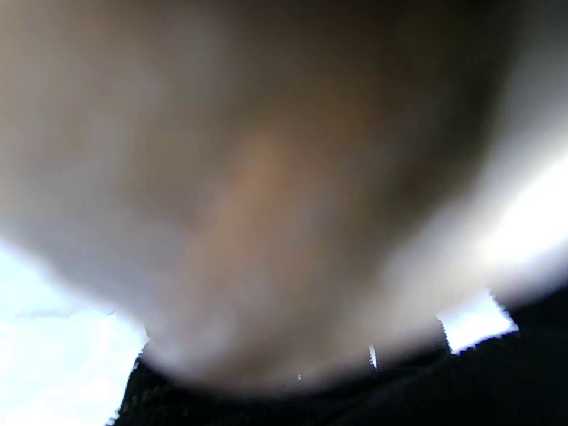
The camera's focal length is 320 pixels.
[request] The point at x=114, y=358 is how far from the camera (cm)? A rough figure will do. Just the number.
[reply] 25
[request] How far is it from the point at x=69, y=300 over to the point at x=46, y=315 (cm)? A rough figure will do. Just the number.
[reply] 2
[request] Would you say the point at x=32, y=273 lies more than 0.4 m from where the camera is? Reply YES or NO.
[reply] NO.
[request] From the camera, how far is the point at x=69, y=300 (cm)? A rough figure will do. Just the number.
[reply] 26
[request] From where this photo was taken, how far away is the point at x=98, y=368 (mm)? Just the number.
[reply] 253
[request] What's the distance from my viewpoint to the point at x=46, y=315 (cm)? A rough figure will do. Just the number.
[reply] 26
